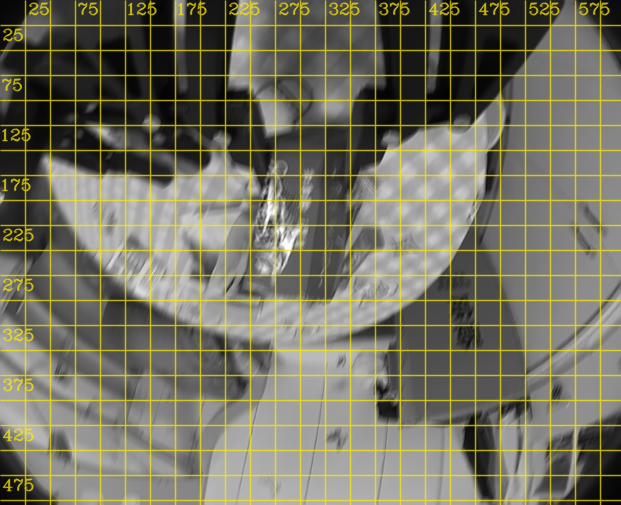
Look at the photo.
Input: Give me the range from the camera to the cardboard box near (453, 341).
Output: 26.4 inches
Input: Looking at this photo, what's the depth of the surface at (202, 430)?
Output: 44.5 inches
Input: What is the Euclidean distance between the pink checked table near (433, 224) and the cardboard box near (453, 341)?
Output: 27.9 inches
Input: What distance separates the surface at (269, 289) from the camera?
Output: 4.8 inches
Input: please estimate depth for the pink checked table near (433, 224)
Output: 7.6 inches
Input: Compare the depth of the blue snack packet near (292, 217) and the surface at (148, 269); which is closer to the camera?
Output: the blue snack packet near (292, 217)
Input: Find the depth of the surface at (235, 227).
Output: 6.8 inches
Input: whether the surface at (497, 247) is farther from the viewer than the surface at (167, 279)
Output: yes
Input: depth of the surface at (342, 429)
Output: 42.1 inches
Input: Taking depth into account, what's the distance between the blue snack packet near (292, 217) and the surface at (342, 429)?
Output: 57.1 inches
